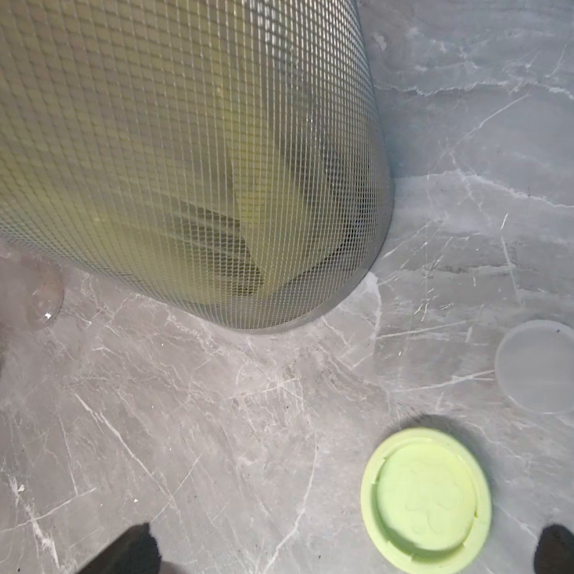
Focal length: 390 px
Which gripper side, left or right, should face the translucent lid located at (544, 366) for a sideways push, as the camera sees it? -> right
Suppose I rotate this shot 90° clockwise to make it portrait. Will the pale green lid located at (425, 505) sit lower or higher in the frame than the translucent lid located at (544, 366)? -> higher
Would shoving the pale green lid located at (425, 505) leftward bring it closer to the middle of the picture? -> yes
